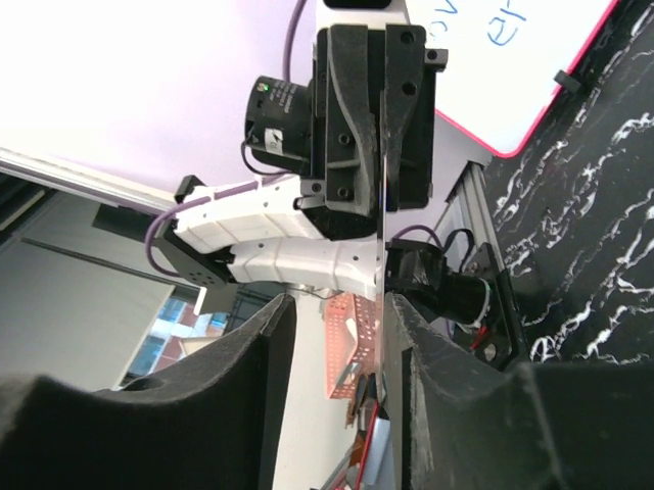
**What's the camera depth reading for point (x=11, y=331)? A rough figure will do.**
Around 275cm.

**Guess how far point (x=237, y=234) is from the lens. A rough figure will do.**
Around 48cm.

**Tell me how far into the scene point (x=593, y=127) sits, measured from the camera. A rough figure will do.**
Around 45cm.

**So which is further, point (x=6, y=313) or point (x=652, y=202)?**
Point (x=6, y=313).

